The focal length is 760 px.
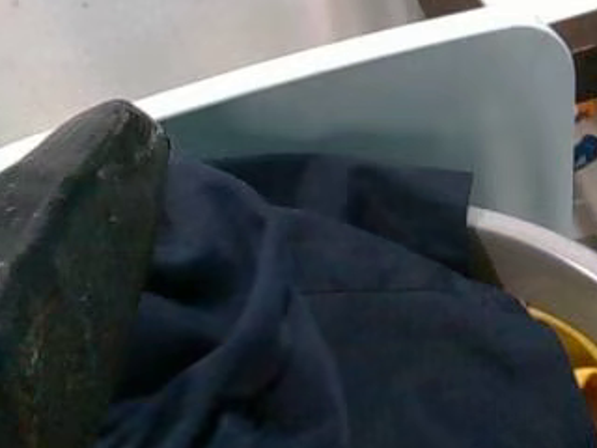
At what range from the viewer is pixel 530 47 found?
38.0cm

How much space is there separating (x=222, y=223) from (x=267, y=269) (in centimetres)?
2.1

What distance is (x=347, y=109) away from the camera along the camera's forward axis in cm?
39.0

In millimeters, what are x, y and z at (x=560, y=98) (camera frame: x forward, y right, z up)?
(396, 142, 68)

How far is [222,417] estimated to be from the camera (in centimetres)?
21.0

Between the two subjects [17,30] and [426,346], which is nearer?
[426,346]

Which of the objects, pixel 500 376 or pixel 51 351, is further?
pixel 500 376

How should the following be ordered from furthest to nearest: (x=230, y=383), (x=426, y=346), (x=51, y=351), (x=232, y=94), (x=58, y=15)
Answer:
1. (x=58, y=15)
2. (x=232, y=94)
3. (x=426, y=346)
4. (x=230, y=383)
5. (x=51, y=351)

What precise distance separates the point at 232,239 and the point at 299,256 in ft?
0.090

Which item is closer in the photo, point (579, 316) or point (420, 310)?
point (420, 310)

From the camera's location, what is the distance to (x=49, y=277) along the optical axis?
0.234 feet

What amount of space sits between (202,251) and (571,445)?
5.49 inches

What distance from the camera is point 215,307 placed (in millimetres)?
226

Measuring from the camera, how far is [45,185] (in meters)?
0.078

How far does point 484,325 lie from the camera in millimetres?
269

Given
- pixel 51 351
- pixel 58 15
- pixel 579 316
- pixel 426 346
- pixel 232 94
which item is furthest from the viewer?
pixel 58 15

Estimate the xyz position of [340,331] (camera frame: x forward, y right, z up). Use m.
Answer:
(0.244, 0.013, -0.033)

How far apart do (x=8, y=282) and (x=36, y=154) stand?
0.075 feet

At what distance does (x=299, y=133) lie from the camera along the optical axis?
1.297 feet

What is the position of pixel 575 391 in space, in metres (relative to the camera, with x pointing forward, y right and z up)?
(0.270, 0.098, -0.059)

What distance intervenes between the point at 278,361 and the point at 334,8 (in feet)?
3.264

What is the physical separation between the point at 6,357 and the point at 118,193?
0.027 meters

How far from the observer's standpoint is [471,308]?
27.2 cm
